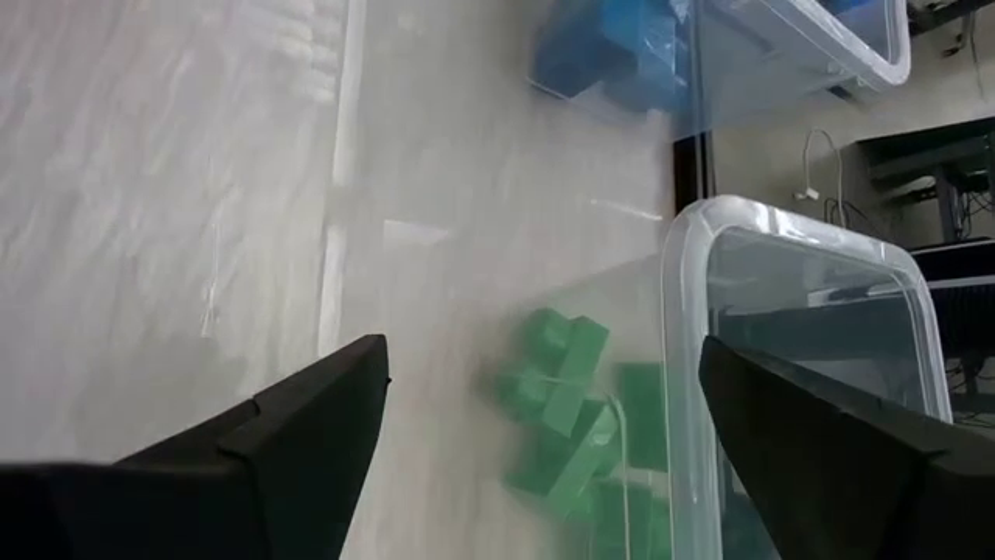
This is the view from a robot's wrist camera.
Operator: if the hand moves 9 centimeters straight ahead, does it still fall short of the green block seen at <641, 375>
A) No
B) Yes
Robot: B
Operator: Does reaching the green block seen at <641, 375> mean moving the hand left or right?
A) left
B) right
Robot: B
